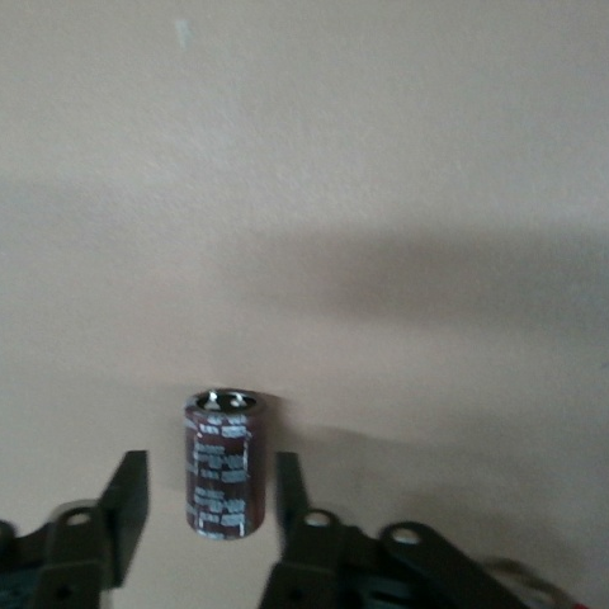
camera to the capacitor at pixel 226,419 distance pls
0.164 metres
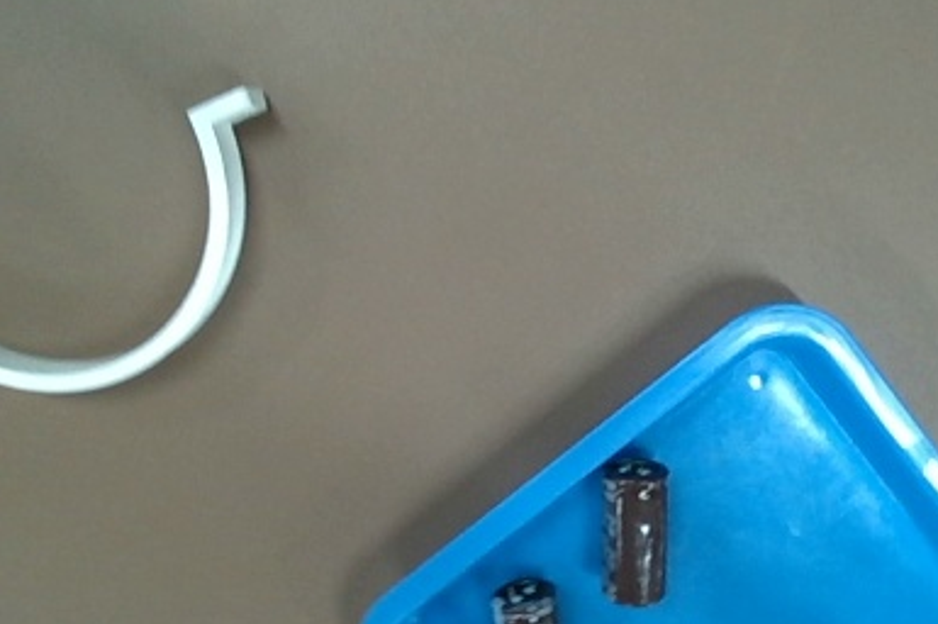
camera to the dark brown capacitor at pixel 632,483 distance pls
0.408 metres
